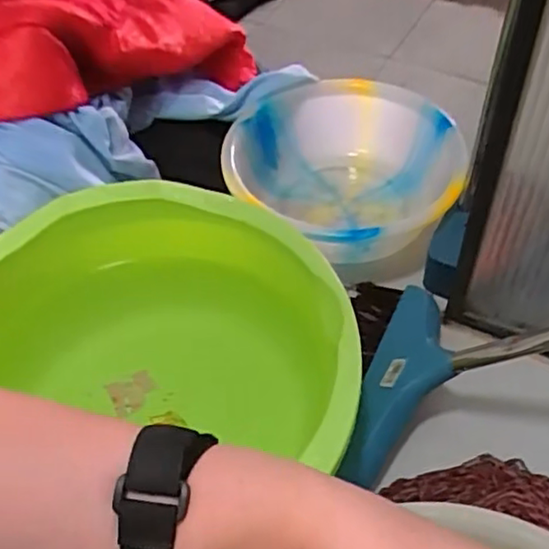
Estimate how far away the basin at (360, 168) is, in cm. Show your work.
Edges: (221, 173), (468, 173)
True size ~ 39.7 cm
Size in the image = 468 - 221 = 247 px
Focal length ~ 650 px
Distance = focal length * true size / size in the image = 650 * 39.7 / 247 = 104.5 cm
